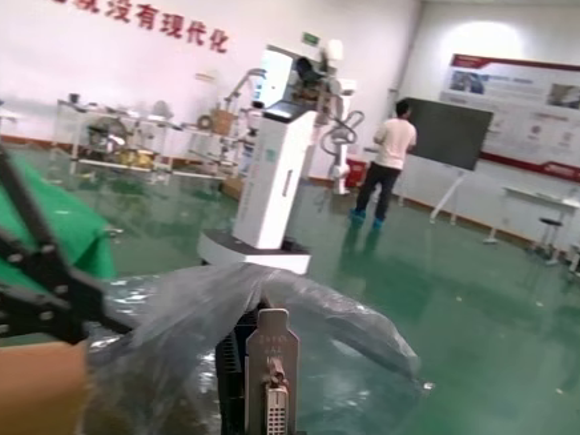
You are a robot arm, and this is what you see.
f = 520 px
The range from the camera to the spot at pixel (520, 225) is 6.5 m.
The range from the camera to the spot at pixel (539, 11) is 6.6 m.
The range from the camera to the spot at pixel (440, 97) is 7.3 m.
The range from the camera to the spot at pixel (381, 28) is 7.5 m.
